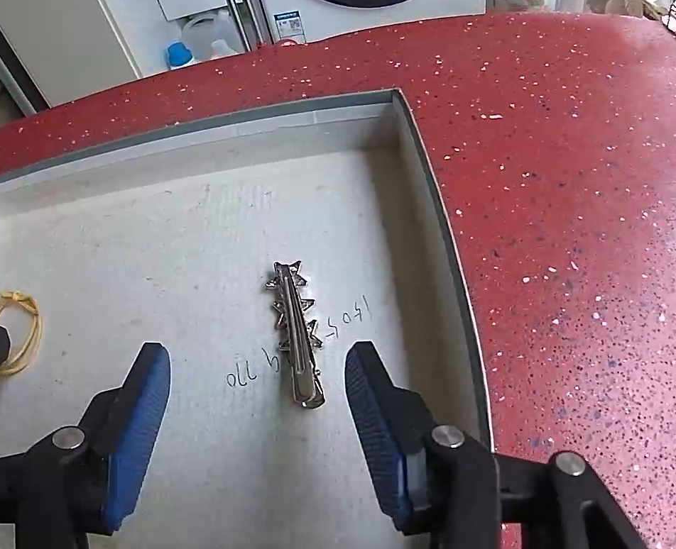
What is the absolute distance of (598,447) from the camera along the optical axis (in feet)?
0.449

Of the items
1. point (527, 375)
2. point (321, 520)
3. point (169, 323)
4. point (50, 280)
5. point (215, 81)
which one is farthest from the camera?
point (215, 81)

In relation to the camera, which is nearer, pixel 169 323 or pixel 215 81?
pixel 169 323

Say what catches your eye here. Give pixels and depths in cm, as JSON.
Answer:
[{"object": "red speckled counter", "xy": [623, 222], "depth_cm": 18.6}, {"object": "silver star hair clip", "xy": [300, 335], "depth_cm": 16.7}, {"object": "tray", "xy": [452, 271], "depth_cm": 14.8}]

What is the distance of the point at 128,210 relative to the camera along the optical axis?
8.85 inches

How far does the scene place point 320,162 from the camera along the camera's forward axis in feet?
0.739

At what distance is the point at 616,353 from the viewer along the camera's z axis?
0.155 metres

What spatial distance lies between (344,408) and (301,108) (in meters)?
0.141

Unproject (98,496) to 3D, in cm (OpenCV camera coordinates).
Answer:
(-4.1, 4.2, 6.3)

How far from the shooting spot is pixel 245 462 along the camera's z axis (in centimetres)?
14.8

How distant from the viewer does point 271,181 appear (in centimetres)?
22.1

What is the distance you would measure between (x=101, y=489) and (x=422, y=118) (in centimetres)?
23.7

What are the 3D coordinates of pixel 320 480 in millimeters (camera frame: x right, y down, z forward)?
(-4, 73, 142)

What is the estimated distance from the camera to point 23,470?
0.058m

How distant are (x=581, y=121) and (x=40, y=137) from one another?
1.351 ft

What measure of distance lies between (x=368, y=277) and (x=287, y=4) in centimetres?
103.0

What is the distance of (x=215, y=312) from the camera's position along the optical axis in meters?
0.183

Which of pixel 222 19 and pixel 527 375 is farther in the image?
pixel 222 19
